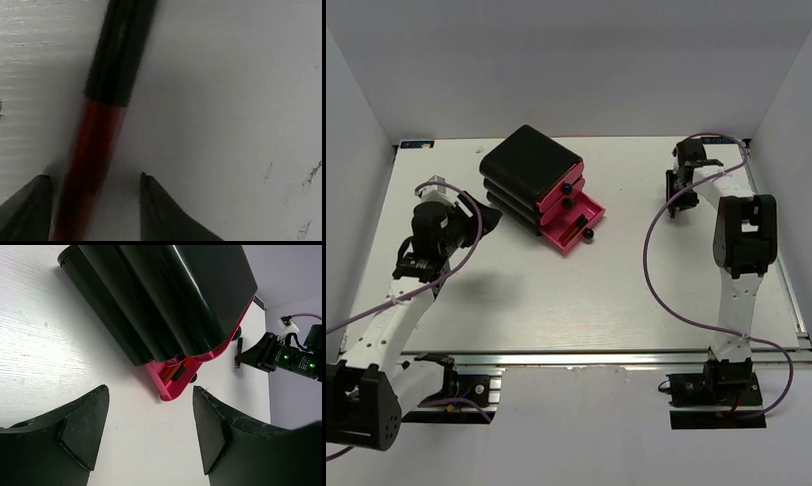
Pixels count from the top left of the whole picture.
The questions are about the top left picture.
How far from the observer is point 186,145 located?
0.480 feet

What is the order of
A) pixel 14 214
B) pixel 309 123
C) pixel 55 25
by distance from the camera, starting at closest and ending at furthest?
pixel 14 214
pixel 55 25
pixel 309 123

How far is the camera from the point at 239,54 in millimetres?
137

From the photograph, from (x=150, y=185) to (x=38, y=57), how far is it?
51 millimetres

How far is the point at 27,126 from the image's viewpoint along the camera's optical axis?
0.450ft

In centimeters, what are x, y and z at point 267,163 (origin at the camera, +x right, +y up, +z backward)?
(3.5, -1.4, -15.3)

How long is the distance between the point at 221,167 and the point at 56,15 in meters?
0.07

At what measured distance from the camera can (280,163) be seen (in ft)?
0.50

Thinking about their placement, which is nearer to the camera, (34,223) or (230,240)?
(34,223)

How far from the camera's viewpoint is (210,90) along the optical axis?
0.14m

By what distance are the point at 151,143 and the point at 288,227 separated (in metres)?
0.06

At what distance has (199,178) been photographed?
152mm

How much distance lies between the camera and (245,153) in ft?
0.49

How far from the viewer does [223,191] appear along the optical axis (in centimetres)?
15.5

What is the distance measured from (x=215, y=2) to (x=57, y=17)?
45 mm

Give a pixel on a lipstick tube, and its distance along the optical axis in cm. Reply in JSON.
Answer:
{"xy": [103, 113], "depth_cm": 13.1}

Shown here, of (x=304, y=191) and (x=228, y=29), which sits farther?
(x=304, y=191)

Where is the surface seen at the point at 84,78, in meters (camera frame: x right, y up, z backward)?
(-0.023, 0.013, -0.134)
